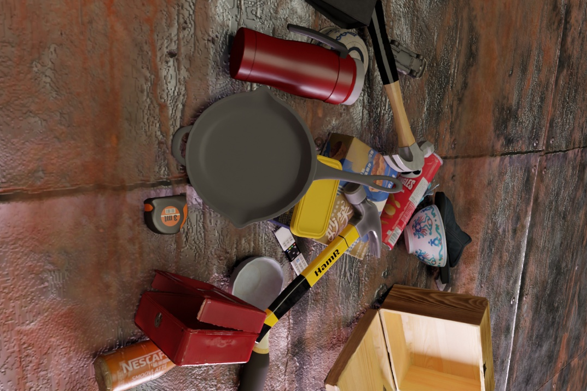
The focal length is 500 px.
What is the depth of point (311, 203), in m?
0.82
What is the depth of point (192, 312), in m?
0.69
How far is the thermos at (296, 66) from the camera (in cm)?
77.7
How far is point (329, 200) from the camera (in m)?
0.93
